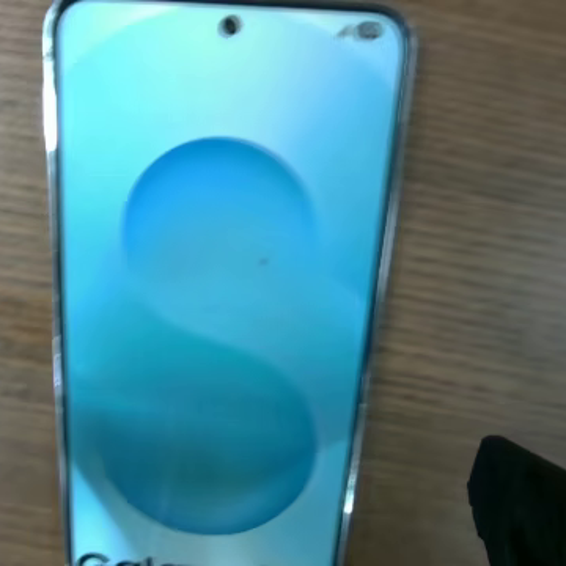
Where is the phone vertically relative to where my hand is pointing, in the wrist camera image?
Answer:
The phone is 5.9cm up.
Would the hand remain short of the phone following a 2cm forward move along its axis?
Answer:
Yes
